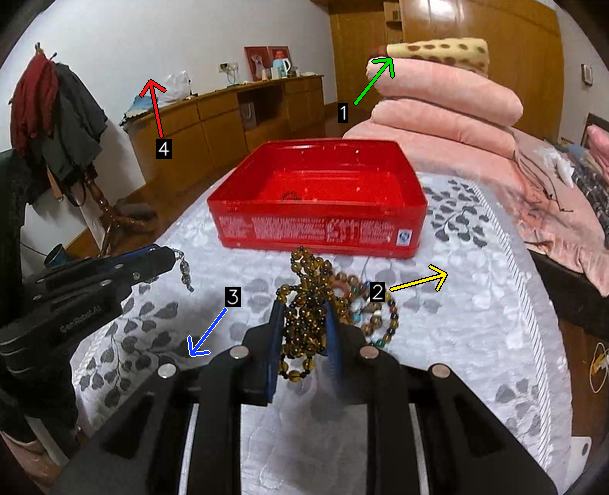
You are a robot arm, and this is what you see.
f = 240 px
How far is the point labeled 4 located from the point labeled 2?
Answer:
approximately 84.8 inches
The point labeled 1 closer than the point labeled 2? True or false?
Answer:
false
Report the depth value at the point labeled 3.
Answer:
approximately 7.3 inches
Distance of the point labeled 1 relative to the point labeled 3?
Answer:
approximately 42.0 inches
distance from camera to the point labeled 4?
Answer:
approximately 48.2 inches
